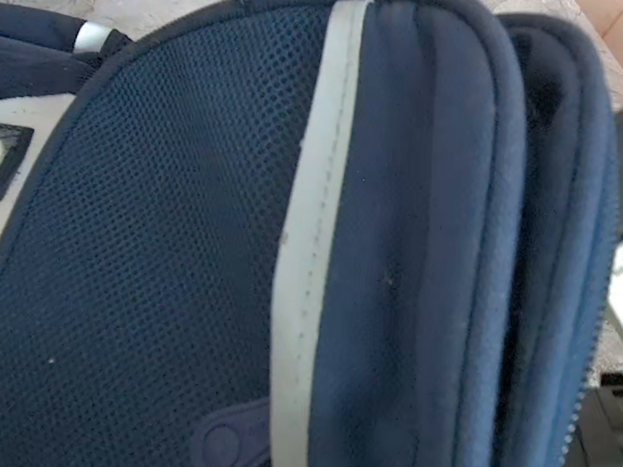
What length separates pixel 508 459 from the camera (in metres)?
0.07

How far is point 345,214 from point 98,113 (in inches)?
3.37

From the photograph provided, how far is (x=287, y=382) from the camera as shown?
0.382ft

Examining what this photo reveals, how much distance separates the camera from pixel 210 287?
0.14 meters

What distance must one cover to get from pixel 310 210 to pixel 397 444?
50 mm

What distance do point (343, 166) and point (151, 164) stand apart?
0.06 metres

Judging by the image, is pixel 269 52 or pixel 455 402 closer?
pixel 455 402

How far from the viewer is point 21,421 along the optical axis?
155mm

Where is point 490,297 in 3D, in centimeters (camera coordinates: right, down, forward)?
(2.5, 0.9, 7.5)

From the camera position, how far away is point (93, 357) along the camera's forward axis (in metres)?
0.15

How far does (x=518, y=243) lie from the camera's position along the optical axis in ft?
0.26

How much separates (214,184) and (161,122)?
26 millimetres

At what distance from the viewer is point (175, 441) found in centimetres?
13.2

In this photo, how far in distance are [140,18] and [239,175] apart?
318mm

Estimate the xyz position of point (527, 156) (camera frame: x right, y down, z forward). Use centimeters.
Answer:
(3.4, -1.1, 8.4)

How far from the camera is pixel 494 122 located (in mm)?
86

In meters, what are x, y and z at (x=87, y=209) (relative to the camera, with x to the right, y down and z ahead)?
(-0.053, -0.005, 0.166)

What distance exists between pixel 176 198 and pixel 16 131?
6.04 inches

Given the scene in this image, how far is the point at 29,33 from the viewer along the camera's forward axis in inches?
12.87

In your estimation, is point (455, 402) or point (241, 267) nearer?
point (455, 402)
